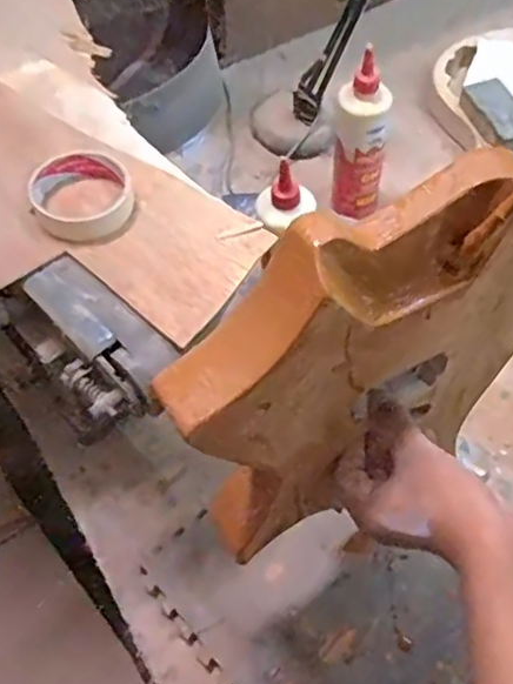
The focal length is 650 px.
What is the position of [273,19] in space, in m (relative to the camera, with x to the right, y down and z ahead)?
(0.028, -0.505, 1.044)

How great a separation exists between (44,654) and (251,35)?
112.3 centimetres

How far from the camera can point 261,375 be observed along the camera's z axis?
34.8 centimetres

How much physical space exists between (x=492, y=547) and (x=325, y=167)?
69.4 centimetres

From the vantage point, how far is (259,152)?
0.98 meters

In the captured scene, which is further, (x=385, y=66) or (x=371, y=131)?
(x=385, y=66)

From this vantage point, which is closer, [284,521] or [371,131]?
[284,521]

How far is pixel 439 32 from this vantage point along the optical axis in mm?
1125

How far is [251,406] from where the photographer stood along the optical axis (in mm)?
360

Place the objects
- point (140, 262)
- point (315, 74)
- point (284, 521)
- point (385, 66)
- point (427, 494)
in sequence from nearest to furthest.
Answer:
point (427, 494) < point (284, 521) < point (140, 262) < point (315, 74) < point (385, 66)

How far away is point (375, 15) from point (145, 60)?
39.1cm

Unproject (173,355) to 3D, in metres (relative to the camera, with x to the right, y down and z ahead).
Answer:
(-0.065, 0.011, 0.515)

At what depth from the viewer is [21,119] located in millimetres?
647

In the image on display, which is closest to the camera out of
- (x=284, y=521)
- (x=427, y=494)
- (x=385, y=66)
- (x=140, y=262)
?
(x=427, y=494)

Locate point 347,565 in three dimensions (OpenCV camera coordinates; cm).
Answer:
(9.3, 22.8, 65.5)

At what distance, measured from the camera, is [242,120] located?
1.01 meters

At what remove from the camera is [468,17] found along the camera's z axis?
1.14 meters

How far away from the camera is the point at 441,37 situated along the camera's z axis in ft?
3.69

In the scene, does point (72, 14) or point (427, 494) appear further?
point (72, 14)

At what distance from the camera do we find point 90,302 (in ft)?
1.78

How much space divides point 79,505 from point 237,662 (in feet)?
0.77

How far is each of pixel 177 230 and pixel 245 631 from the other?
38.9cm

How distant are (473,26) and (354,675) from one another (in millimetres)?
1044
